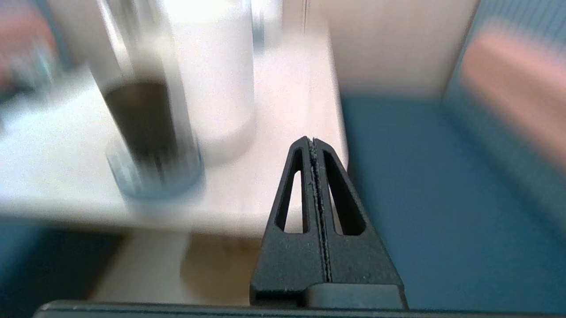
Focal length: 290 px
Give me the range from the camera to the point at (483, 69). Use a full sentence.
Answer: The camera sees the point at (483, 69) at a depth of 106.7 centimetres.
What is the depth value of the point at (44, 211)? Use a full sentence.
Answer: The point at (44, 211) lies at roughly 38.6 centimetres from the camera.
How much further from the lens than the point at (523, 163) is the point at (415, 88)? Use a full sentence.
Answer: Along the optical axis, the point at (415, 88) is offset behind the point at (523, 163) by 58.8 centimetres.
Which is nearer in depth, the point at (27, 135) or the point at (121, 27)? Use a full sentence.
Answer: For the point at (27, 135) versus the point at (121, 27), closer to the camera is the point at (121, 27).
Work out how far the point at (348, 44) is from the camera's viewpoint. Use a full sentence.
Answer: The camera sees the point at (348, 44) at a depth of 133.7 centimetres.
